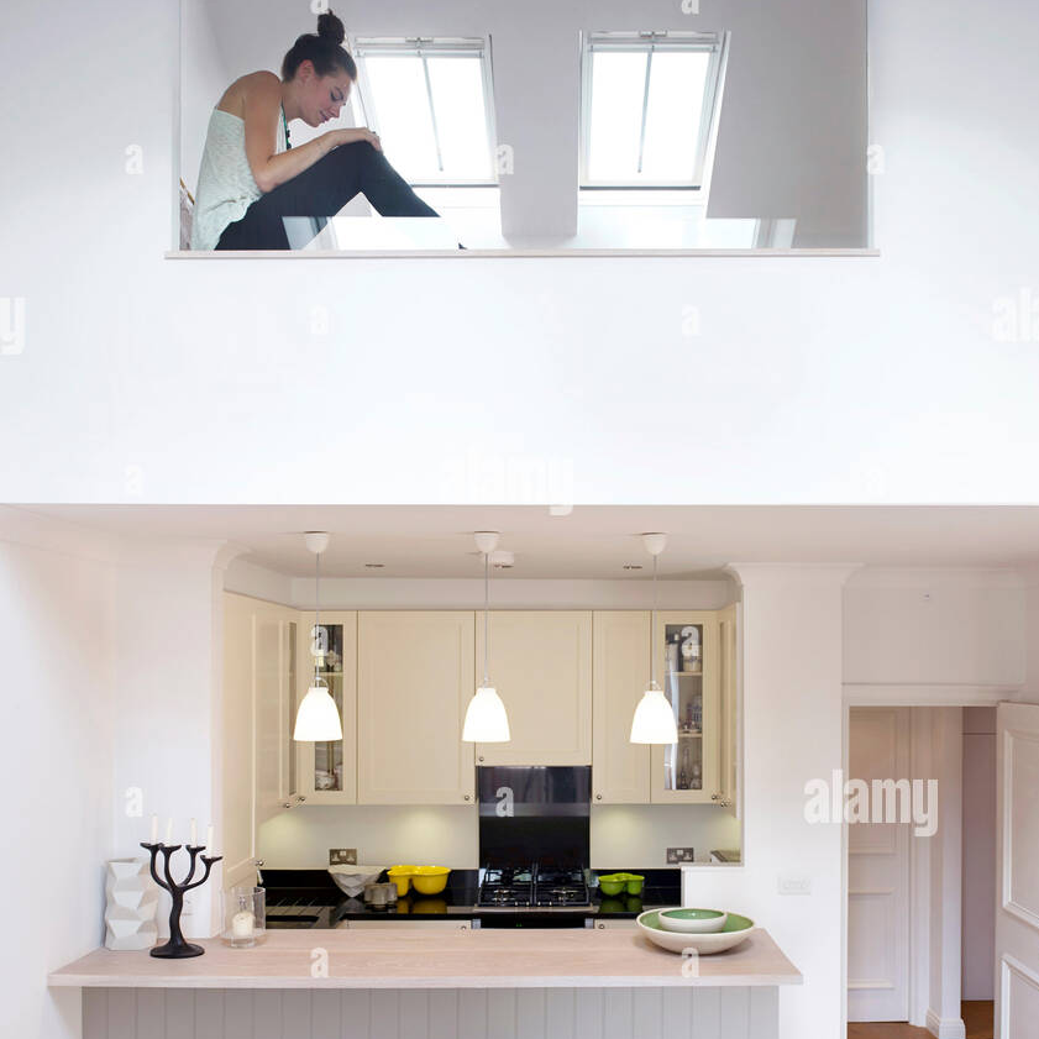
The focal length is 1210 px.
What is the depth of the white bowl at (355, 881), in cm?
617.6
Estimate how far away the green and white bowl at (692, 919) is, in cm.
415.2
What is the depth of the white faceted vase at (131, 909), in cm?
399.0
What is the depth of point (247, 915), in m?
4.215
